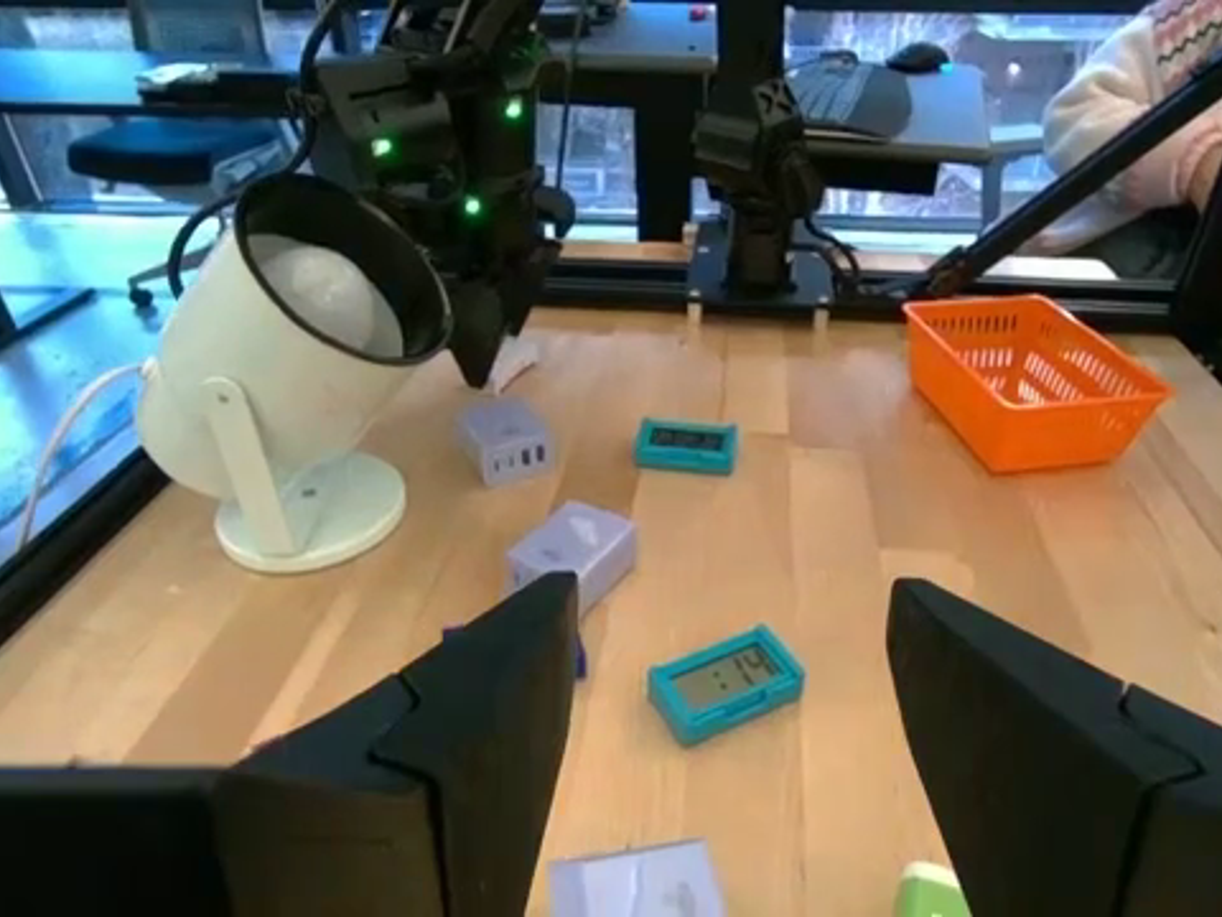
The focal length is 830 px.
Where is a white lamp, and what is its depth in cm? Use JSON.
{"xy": [309, 319], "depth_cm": 38.4}
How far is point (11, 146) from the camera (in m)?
3.192
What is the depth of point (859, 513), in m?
0.484
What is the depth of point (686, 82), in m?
0.996
